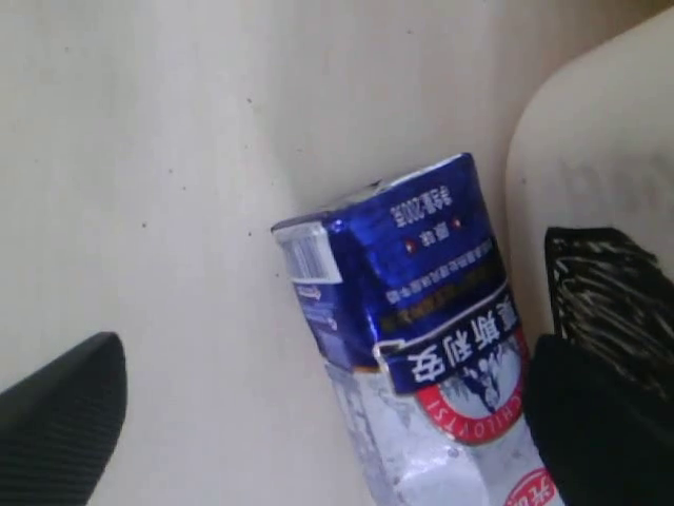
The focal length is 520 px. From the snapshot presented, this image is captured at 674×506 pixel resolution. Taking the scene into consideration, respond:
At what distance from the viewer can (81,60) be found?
14.5 cm

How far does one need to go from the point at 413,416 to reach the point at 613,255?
59mm

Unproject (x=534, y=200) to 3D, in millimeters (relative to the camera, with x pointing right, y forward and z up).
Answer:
(58, 151, 9)

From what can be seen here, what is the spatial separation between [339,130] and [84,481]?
0.378 feet

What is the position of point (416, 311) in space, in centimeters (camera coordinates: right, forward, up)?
(1.8, 11.5, -1.8)

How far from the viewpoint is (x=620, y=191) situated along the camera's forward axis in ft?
0.381

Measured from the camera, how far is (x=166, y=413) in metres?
0.150

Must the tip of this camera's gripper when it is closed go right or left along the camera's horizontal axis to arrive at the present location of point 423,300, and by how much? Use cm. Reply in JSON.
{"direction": "right", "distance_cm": 2.0}

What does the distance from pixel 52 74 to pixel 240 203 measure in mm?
61

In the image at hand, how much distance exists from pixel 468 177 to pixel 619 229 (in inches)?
1.37

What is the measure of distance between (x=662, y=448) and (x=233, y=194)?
0.393 feet

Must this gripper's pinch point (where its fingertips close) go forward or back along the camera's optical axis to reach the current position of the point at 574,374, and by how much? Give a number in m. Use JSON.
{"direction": "back", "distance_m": 0.025}

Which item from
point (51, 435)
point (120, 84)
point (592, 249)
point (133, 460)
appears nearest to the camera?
point (51, 435)

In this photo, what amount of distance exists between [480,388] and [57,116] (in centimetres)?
13.1

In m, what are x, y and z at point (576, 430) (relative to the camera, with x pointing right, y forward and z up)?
(0.039, 0.084, -0.032)

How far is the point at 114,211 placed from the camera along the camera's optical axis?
0.483ft

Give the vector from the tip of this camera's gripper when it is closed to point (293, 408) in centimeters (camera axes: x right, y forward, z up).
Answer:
(-1.2, 4.0, -2.3)

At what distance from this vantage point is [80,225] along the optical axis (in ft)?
0.476

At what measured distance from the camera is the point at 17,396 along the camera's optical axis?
84 millimetres

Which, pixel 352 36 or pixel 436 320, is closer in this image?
pixel 436 320

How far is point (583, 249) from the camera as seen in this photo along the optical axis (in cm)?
12.9

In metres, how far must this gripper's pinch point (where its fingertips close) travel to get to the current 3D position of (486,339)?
0.036

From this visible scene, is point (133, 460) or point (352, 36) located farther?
point (352, 36)

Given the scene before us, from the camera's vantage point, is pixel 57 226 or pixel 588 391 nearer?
pixel 588 391

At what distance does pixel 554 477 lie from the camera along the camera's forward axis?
92 mm

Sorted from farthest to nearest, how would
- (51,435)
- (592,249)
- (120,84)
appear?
(120,84) > (592,249) > (51,435)

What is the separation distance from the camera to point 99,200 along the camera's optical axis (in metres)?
0.146
